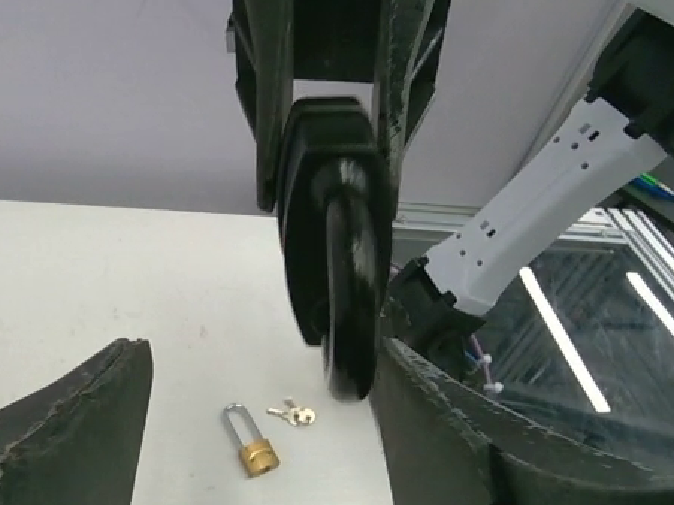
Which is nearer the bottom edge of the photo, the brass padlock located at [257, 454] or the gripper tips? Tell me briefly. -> The brass padlock located at [257, 454] is nearer the bottom of the photo than the gripper tips.
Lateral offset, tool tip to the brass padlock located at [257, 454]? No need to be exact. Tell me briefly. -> From here, 5 mm to the left.
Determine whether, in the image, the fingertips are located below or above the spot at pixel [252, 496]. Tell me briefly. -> In the image, the fingertips are above the spot at pixel [252, 496].
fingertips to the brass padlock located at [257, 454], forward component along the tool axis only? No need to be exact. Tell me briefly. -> About 136 mm.
